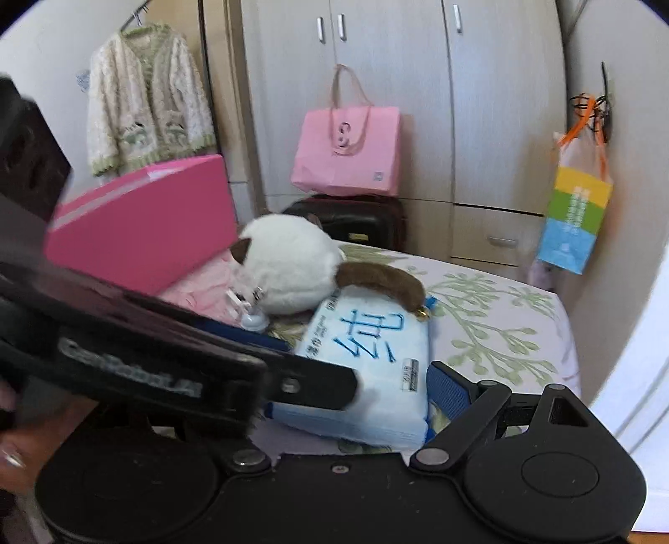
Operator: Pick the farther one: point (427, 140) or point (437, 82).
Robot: point (427, 140)
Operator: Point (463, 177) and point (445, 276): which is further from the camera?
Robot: point (463, 177)
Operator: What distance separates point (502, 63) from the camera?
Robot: 0.596m
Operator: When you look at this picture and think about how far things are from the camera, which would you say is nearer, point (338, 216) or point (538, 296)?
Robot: point (538, 296)
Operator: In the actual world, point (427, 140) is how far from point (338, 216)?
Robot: 0.362m
